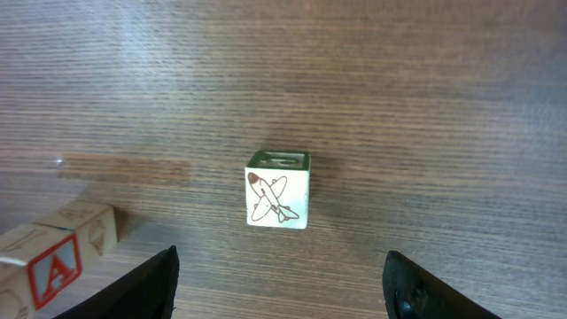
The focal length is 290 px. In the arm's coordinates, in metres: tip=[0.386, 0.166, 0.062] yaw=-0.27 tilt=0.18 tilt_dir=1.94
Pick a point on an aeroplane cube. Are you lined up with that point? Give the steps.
Aeroplane cube: pixel (278, 168)
Where the gripper would land: (290, 208)
Gap right in the picture ≈ -0.006 m
Gap up in the picture ≈ 0.018 m
Picture right, in the arm's axes = (cos(yaw), sin(yaw)) = (cos(-0.27), sin(-0.27)) = (0.964, -0.267)
Picture up, in the arm's axes = (-sin(yaw), cos(yaw)) = (0.267, 0.964)
Move = gap right × picture right + gap up × picture up = -0.006 × (0.964, -0.267) + 0.018 × (0.267, 0.964) = (-0.001, 0.019) m
New position = tip + move = (0.386, 0.166) + (-0.001, 0.019) = (0.385, 0.185) m
Length of the move = √((-0.001)² + 0.019²) = 0.019 m
Lined up (within 0.02 m)? 0.019 < 0.02, so yes
